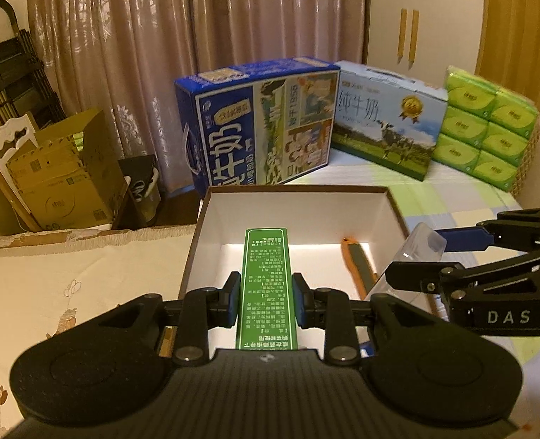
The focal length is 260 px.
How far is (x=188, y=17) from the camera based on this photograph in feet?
3.077

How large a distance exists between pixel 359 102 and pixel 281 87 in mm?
222

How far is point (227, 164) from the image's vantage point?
1.341ft

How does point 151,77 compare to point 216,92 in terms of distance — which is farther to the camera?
point 151,77

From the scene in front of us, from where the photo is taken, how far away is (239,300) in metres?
0.133

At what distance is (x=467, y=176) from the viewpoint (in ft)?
1.784

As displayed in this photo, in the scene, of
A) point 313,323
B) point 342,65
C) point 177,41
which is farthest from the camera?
point 177,41

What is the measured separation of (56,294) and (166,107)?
1.100m

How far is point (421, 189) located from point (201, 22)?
114.6 cm

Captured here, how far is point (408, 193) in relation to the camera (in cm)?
50.1

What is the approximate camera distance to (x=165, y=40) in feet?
3.376

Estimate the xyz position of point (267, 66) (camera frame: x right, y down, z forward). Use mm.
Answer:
(-4, -250, 379)

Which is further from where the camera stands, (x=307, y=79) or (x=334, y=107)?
(x=334, y=107)

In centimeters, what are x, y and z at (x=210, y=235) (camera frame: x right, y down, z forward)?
(-7.8, 2.1, 33.8)

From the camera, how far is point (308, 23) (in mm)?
1025

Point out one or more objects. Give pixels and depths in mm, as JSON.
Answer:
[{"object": "green carton", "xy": [265, 290], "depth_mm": 139}, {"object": "open white box", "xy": [295, 208], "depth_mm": 360}]

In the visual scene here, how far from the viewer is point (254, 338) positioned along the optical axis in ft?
0.378

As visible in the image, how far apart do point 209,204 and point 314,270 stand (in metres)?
0.178
